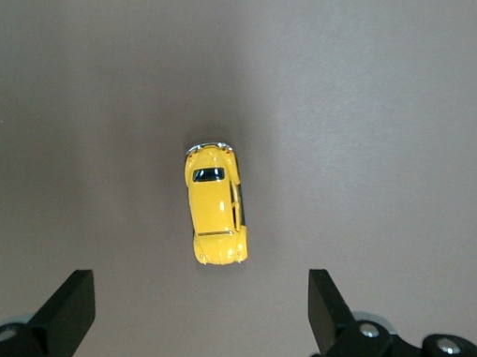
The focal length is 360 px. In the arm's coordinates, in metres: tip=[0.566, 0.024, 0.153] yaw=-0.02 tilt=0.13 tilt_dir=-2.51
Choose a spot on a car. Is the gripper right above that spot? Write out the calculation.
Car: pixel (213, 179)
Spot straight below the gripper: (228, 189)
Error right in the image ~ -0.012 m
Error up in the image ~ 0.009 m
Image right, in the arm's axes = (cos(yaw), sin(yaw)) = (cos(-0.02), sin(-0.02)) = (1.000, -0.020)
Image up, in the arm's axes = (-sin(yaw), cos(yaw)) = (0.020, 1.000)
Move = error right * image right + error up * image up = -0.012 * (1.000, -0.020) + 0.009 * (0.020, 1.000) = (-0.012, 0.009) m
Target = tip + move = (0.566, 0.024) + (-0.012, 0.009) = (0.554, 0.033) m
Distance to move = sqrt((-0.012)**2 + 0.009**2) = 0.015 m
Lined up (within 0.02 m)? 0.015 < 0.02, so yes
